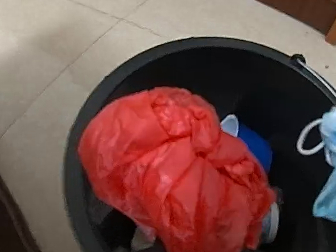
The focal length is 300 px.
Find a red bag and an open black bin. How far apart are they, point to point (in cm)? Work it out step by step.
Red bag: at (178, 174), depth ≈ 9.8 cm
Open black bin: at (280, 91), depth ≈ 28.8 cm
Gap in the image plane ≈ 11.2 cm
Depth gap = 28.8 − 9.8 = 19.0 cm
Distance = √(gap in the image plane² + depth gap²) = √(11.2² + 19.0²) = 22.1 cm
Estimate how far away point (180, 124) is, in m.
0.104
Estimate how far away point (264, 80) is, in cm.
28.8
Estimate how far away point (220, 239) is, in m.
0.096
